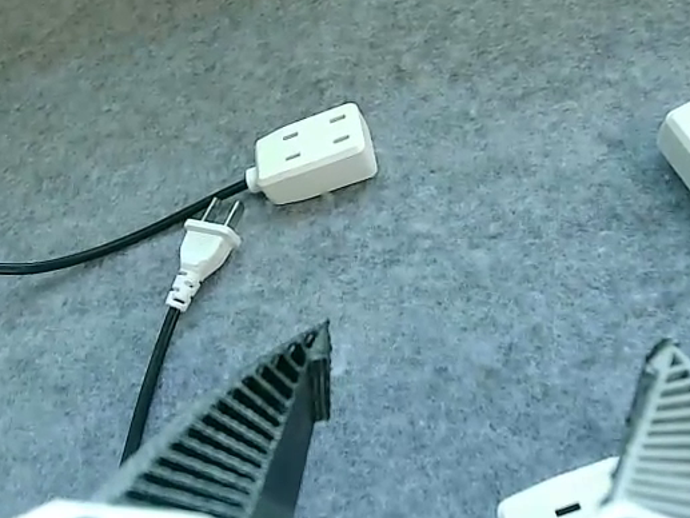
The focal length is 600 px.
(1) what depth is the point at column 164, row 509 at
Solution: It's roughly 8.0 centimeters from the lens.
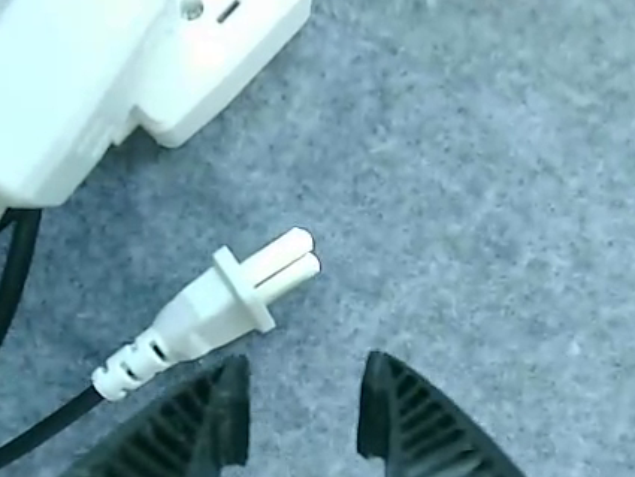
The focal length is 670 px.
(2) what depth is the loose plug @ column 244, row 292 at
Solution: It's roughly 13.8 centimeters from the lens.
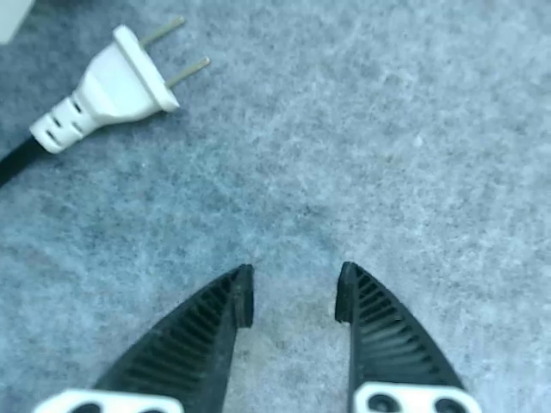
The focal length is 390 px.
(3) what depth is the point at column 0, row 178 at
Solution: It's roughly 11.2 centimeters from the lens.
